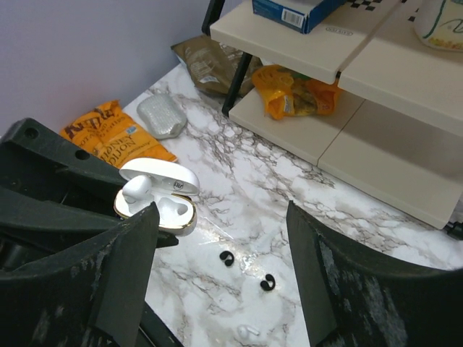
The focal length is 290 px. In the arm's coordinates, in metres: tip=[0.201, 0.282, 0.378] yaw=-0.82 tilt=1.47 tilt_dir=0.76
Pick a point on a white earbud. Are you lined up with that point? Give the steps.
White earbud: pixel (135, 191)
Where the gripper would land if lowered vertically: (263, 315)
Offset right in the picture ≈ -0.054 m
Offset up in the picture ≈ 0.021 m
Picture right, in the arm's axes = (cos(yaw), sin(yaw)) = (cos(-0.82), sin(-0.82)) = (0.682, -0.731)
Picture up, in the arm's axes = (-sin(yaw), cos(yaw)) = (0.731, 0.682)
Move = offset right × picture right + offset up × picture up = -0.054 × (0.682, -0.731) + 0.021 × (0.731, 0.682) = (-0.021, 0.054) m
New position = tip + move = (0.201, 0.282) + (-0.021, 0.054) = (0.180, 0.336) m
Distance to move = √((-0.021)² + 0.054²) = 0.058 m
Lined up (within 0.02 m)? 0.058 ≥ 0.02, so no
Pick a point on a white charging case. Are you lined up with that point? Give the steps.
White charging case: pixel (174, 182)
Where the gripper would land if lowered vertically: (263, 315)
Offset right in the picture ≈ -0.032 m
Offset up in the picture ≈ 0.029 m
Picture right, in the arm's axes = (cos(yaw), sin(yaw)) = (cos(-0.82), sin(-0.82)) = (0.682, -0.731)
Picture up, in the arm's axes = (-sin(yaw), cos(yaw)) = (0.731, 0.682)
Move = offset right × picture right + offset up × picture up = -0.032 × (0.682, -0.731) + 0.029 × (0.731, 0.682) = (-0.001, 0.043) m
New position = tip + move = (0.201, 0.282) + (-0.001, 0.043) = (0.200, 0.325) m
Distance to move = √((-0.001)² + 0.043²) = 0.043 m
Lined up (within 0.02 m)? 0.043 ≥ 0.02, so no
